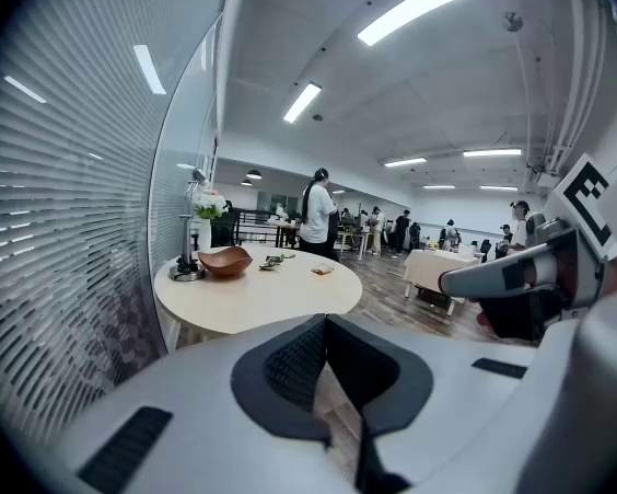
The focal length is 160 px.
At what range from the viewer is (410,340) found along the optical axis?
6.5 centimetres

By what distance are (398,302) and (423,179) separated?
5.468 meters

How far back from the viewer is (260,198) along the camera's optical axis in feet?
14.970

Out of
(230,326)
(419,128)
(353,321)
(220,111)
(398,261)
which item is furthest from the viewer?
(398,261)

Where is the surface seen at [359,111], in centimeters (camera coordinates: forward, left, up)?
(285.9, -107.1, 299.0)

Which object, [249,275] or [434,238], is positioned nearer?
[249,275]

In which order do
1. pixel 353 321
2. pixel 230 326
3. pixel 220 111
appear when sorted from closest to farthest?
pixel 353 321 < pixel 230 326 < pixel 220 111

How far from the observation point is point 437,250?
84.79 inches

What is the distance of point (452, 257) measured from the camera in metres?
1.743

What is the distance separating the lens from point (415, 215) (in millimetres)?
5638

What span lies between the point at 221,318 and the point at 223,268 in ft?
0.809

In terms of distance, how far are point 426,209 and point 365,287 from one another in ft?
16.569

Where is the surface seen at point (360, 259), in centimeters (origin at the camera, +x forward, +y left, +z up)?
(432.2, -139.8, -33.7)

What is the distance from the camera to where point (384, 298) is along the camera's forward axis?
88.01 inches

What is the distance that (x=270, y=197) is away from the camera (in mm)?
4652

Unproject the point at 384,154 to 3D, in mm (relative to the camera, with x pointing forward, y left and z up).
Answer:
(4478, -2397, 2937)

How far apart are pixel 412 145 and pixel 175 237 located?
210.38 inches

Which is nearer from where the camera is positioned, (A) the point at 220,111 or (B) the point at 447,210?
(A) the point at 220,111

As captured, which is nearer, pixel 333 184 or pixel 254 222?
pixel 254 222

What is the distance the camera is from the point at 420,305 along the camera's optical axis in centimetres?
203.2

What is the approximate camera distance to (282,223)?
3.388 m

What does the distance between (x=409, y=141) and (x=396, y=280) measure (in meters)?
3.653

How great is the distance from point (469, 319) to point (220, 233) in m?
3.645
